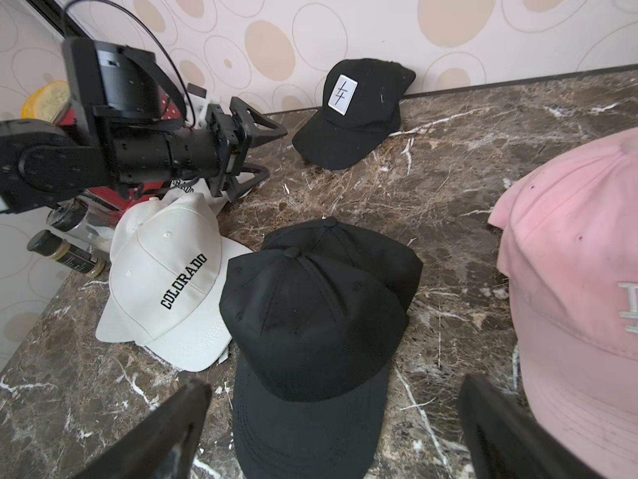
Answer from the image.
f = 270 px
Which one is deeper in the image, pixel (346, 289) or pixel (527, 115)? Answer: My answer is pixel (527, 115).
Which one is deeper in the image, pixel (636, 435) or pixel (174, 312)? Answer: My answer is pixel (174, 312).
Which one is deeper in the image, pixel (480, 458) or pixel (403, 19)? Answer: My answer is pixel (403, 19).
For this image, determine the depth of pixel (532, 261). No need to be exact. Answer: I'd say 0.21 m.
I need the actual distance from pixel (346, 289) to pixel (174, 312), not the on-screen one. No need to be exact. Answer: approx 0.27 m
